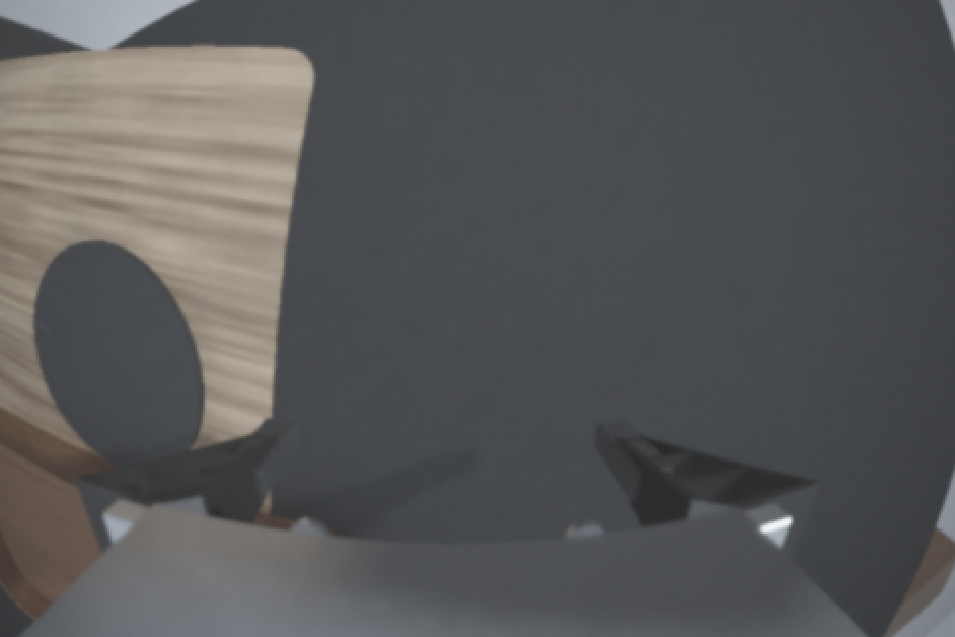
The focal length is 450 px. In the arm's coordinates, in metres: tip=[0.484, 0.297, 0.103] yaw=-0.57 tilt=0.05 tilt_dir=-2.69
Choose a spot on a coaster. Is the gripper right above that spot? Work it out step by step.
Coaster: at (118, 354)
Where the gripper would land: (450, 398)
Offset right in the image ≈ -0.118 m
Offset up in the image ≈ 0.008 m
Image right, in the arm's axes = (cos(yaw), sin(yaw)) = (cos(-0.57), sin(-0.57)) = (0.842, -0.540)
Image up, in the arm's axes = (-sin(yaw), cos(yaw)) = (0.540, 0.842)
Move = offset right * image right + offset up * image up = -0.118 * (0.842, -0.540) + 0.008 * (0.540, 0.842) = (-0.095, 0.070) m
Target = tip + move = (0.484, 0.297) + (-0.095, 0.070) = (0.389, 0.367) m
Distance to move = sqrt((-0.095)^2 + 0.070^2) = 0.118 m
Lined up (within 0.02 m)? 0.118 >= 0.02, so no
